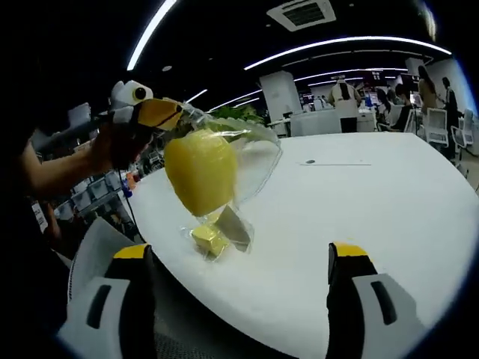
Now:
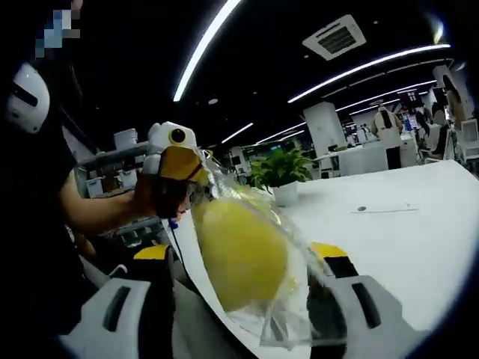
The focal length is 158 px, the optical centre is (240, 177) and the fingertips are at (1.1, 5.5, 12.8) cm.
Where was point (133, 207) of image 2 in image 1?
[90, 161]
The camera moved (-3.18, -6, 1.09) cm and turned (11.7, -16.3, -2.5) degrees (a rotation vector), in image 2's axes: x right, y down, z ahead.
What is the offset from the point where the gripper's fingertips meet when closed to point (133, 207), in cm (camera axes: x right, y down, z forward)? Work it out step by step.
In image 1: (90, 161)
Lens distortion: too large to triangulate
Depth by eye ~ 22.5 cm
Right of the camera ~ -18.5 cm
Down from the camera ~ 5.1 cm
From the fingertips = (right, down, depth) - fingertips = (-18.5, 5.1, 22.5) - (1.1, 5.5, 12.8) = (-19.6, -0.4, 9.7) cm
Between the fingers? no
